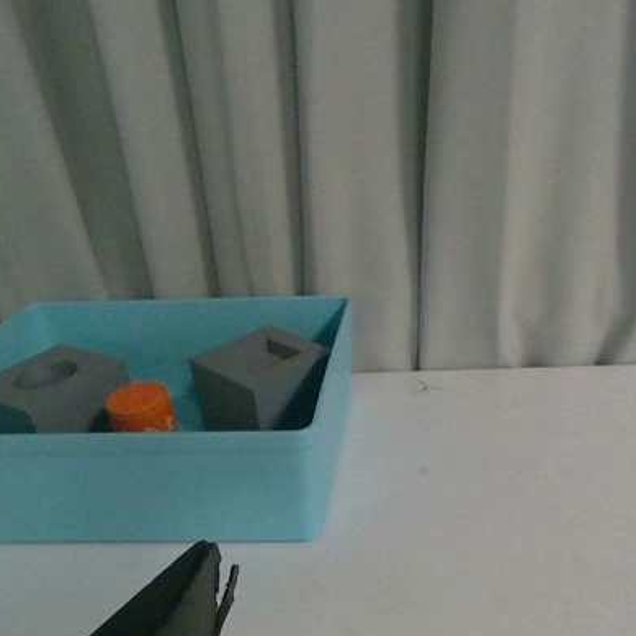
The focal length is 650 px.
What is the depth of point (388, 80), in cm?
54.5
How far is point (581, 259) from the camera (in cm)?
63.8
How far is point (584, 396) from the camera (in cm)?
65.7
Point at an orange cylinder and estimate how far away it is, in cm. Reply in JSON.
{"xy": [139, 407], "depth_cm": 49.2}
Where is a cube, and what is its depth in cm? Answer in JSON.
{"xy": [53, 393], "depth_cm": 51.4}
